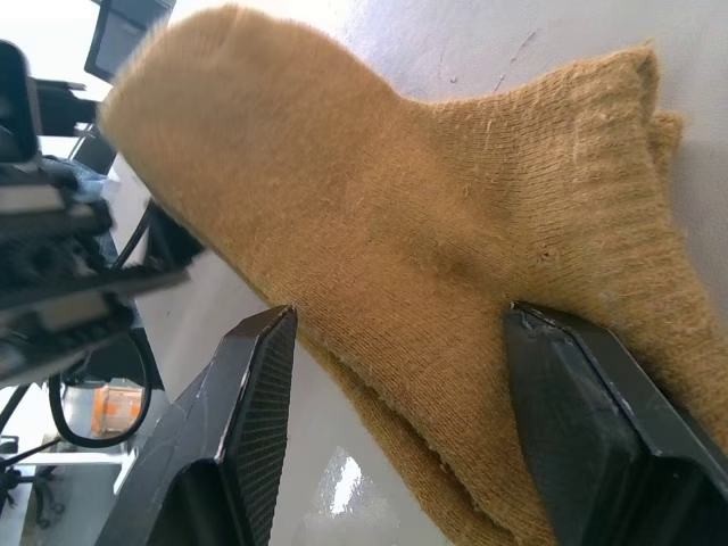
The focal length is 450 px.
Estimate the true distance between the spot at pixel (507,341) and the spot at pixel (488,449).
2.1 centimeters
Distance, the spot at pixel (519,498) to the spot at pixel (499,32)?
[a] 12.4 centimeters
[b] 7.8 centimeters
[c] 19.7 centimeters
a
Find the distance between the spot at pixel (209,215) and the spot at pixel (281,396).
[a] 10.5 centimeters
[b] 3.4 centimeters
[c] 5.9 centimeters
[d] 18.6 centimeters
c
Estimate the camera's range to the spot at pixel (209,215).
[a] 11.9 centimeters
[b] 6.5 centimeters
a
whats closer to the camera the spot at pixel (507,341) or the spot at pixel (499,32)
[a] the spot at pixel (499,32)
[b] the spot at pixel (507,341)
b
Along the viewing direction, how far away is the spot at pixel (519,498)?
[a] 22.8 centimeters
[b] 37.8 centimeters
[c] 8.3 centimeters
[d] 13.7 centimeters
c
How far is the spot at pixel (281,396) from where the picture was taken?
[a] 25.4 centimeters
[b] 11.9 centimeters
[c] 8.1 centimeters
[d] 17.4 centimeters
c
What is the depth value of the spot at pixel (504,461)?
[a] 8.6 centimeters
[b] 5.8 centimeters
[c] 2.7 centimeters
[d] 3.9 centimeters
a
